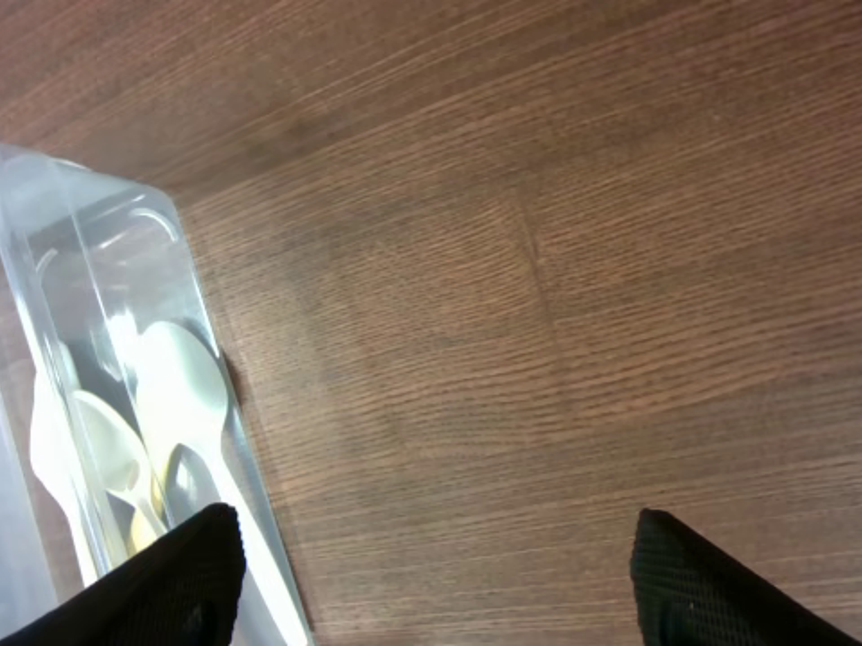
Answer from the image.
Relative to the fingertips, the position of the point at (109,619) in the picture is lower.
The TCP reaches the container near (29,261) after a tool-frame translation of 21.9 cm to the left, 2.8 cm down and 22.1 cm forward.
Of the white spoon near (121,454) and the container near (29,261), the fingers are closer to the white spoon.
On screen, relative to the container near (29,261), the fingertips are lower.
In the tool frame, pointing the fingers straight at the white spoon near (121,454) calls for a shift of 15.7 cm to the left and 10.8 cm down.
